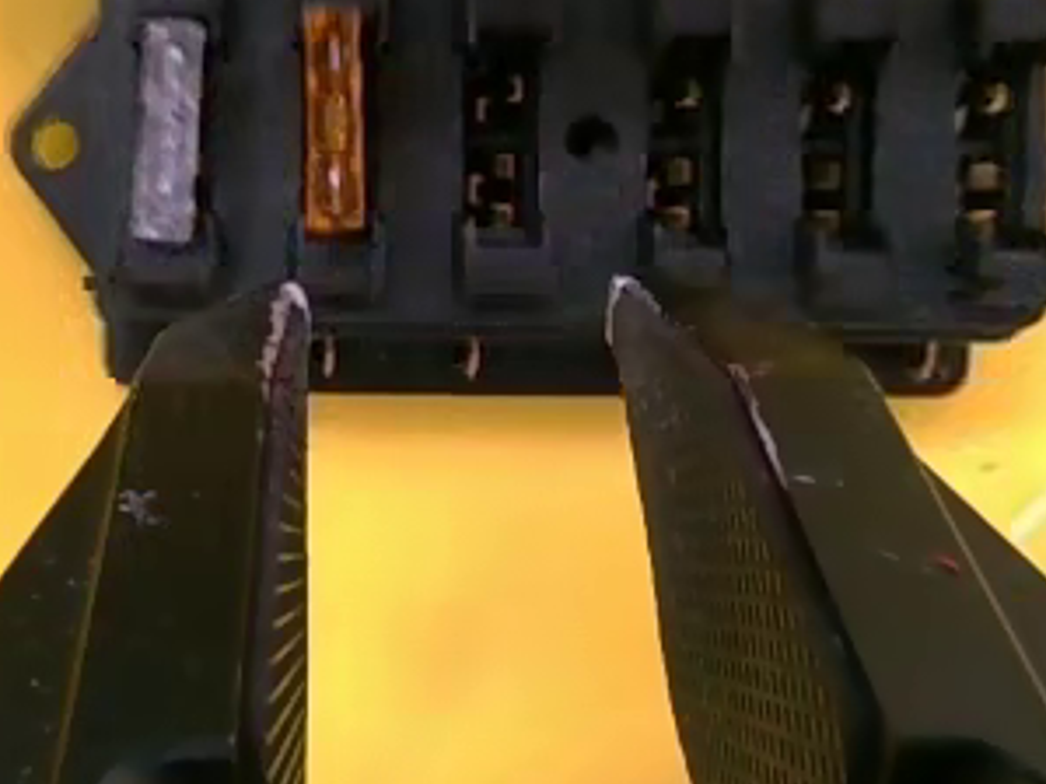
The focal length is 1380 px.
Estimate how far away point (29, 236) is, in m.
0.148
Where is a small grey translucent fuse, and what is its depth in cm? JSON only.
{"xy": [173, 50], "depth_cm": 13.3}
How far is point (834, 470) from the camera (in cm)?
6.9
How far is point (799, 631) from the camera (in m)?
0.063
